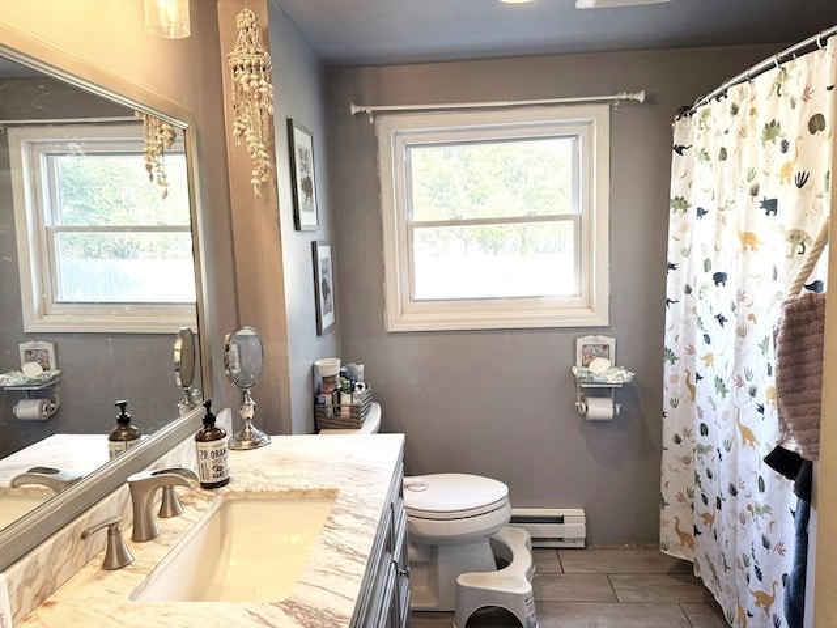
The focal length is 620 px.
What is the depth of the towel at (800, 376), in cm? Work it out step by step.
Opposite edges: (809, 291), (804, 458)
True size ≈ 39.7 cm
Size in pixels = sqrt((809 - 804)^2 + (458 - 291)^2) = 167 px
Depth = focal length * true size / size in pixels = 620 * 39.7 / 167 = 147.4 cm
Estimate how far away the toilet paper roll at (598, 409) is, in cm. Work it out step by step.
Opposite edges: (586, 409), (614, 409)
True size ≈ 12.5 cm
Size in pixels = 614 - 586 = 28 px
Depth = focal length * true size / size in pixels = 620 * 12.5 / 28 = 276.8 cm
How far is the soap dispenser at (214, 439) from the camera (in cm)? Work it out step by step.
Opposite edges: (207, 400), (215, 488)
True size ≈ 21.7 cm
Size in pixels = sqrt((215 - 207)^2 + (488 - 400)^2) = 88 px
Depth = focal length * true size / size in pixels = 620 * 21.7 / 88 = 152.9 cm
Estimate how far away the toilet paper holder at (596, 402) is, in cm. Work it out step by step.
Opposite edges: (575, 404), (620, 404)
True size ≈ 20.6 cm
Size in pixels = 620 - 575 = 45 px
Depth = focal length * true size / size in pixels = 620 * 20.6 / 45 = 283.8 cm
